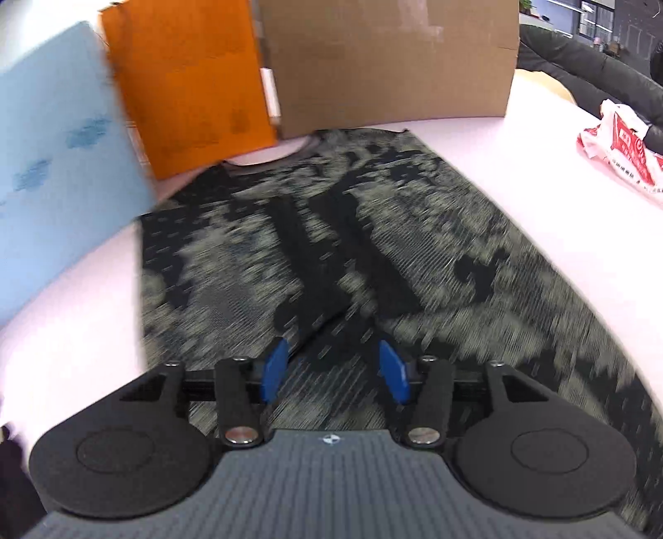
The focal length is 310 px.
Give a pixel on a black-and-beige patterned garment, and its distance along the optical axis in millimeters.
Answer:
(331, 248), 282 millimeters

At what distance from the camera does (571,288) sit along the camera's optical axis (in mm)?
233

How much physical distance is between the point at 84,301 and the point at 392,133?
1.555ft

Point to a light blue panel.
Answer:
(62, 145)

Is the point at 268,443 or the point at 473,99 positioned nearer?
the point at 268,443

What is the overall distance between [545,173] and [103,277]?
2.007 feet

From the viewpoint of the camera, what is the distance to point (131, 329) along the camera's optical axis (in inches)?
10.03

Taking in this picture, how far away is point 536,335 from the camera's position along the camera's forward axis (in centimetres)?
20.9

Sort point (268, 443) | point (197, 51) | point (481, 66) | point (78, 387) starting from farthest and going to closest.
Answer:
point (481, 66) > point (197, 51) > point (78, 387) > point (268, 443)

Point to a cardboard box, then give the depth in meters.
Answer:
[389,62], 0.371 meters

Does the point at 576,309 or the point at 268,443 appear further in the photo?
the point at 576,309

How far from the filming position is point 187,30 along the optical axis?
0.27m

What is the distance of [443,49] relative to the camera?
356 millimetres

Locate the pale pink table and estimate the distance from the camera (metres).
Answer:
(559,232), 0.283 metres

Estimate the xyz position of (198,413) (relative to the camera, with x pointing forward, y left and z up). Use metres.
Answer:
(0.189, 0.093, -0.096)

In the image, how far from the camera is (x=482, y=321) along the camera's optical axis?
22.4cm

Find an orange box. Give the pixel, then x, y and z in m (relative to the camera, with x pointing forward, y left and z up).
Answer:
[187,83], at (0.326, 0.193, 0.257)

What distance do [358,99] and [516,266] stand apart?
32.8 centimetres

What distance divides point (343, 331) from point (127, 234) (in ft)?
1.07

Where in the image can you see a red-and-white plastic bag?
[622,152]

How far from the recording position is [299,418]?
7.42 inches

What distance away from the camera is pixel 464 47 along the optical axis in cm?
35.3

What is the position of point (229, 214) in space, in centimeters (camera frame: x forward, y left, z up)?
(33.3, 11.4, 6.9)
